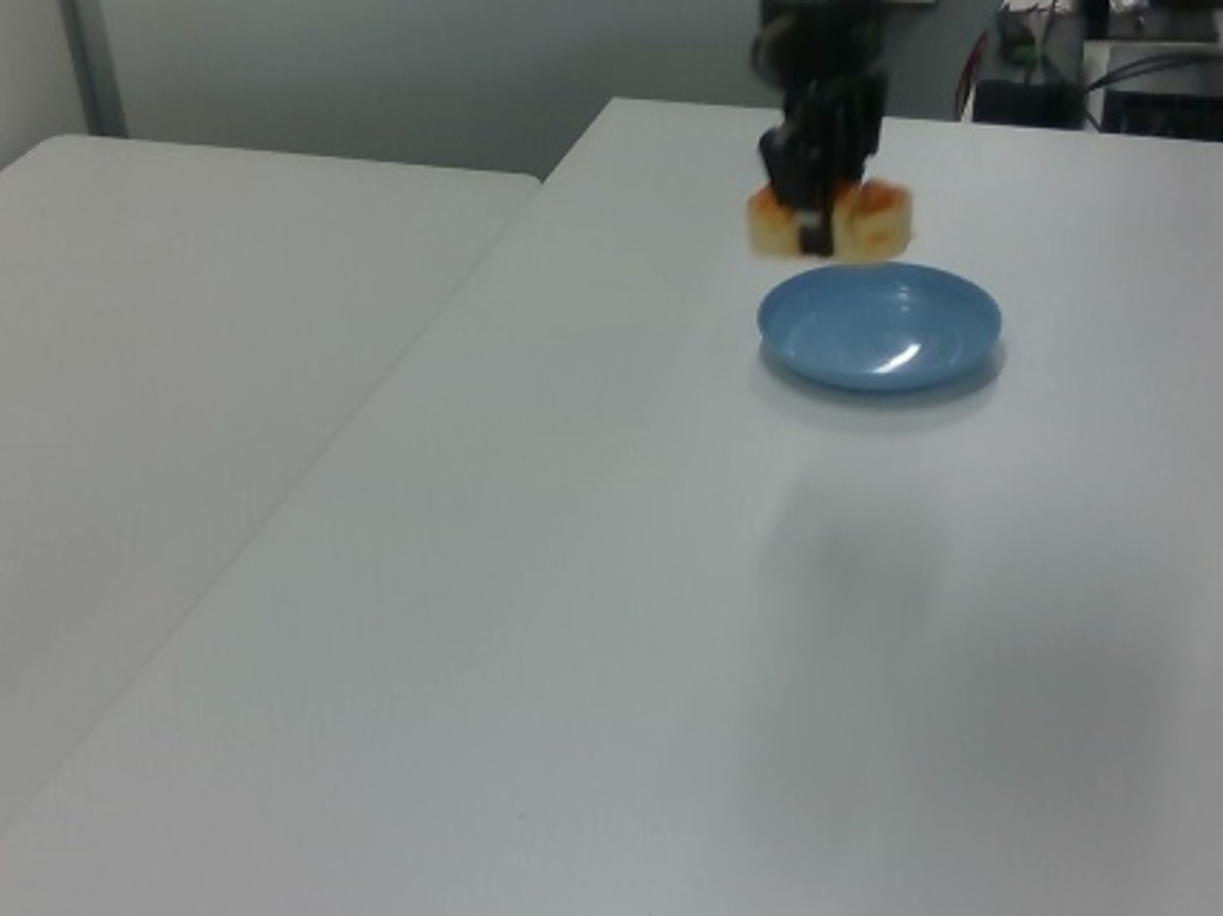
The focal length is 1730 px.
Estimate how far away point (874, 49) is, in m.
1.081
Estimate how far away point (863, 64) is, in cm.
107.8
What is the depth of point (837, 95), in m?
1.113
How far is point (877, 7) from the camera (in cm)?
107.3
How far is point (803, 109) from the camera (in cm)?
108.9
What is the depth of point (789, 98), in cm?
109.3
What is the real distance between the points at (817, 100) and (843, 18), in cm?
5.5
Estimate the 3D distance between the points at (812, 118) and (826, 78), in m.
0.026
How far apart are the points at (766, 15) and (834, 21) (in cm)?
4.5
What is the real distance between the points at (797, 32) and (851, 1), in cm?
3.7
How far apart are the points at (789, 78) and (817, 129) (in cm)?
3.8
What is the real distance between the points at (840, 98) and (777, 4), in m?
0.077
